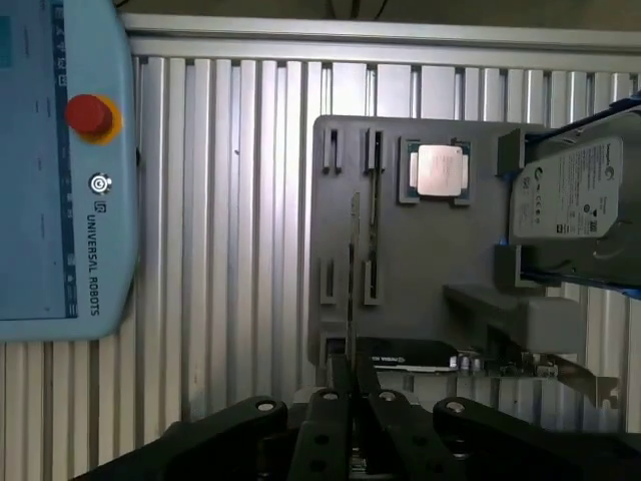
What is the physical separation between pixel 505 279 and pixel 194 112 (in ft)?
0.991

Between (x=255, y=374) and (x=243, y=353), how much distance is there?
0.071 feet

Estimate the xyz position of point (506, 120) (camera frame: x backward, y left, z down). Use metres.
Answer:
(-0.353, -0.168, -0.112)

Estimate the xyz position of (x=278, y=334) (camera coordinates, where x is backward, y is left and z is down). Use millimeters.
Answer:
(-350, 36, 79)

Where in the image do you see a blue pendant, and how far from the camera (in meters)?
(60,170), 0.307 meters

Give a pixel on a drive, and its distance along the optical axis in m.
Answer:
[571,195], 0.262 m

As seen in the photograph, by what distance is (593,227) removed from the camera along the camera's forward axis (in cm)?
24.2

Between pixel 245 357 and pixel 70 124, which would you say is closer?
pixel 70 124

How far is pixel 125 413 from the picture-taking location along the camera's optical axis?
343mm

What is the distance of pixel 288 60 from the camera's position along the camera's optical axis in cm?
34.7

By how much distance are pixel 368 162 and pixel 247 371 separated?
0.208 m

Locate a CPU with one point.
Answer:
(440, 168)

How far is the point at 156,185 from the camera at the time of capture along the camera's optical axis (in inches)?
13.53

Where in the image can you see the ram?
(354, 272)

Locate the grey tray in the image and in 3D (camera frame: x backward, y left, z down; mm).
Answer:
[421, 260], at (-343, -88, 13)

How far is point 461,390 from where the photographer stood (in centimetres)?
35.5

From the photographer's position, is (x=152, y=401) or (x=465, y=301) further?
(x=152, y=401)

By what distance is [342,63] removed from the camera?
1.140 ft

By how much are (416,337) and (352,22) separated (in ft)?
0.929

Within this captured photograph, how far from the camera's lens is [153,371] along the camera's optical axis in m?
0.345

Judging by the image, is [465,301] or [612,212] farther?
[465,301]

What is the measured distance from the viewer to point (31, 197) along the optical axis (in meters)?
0.308
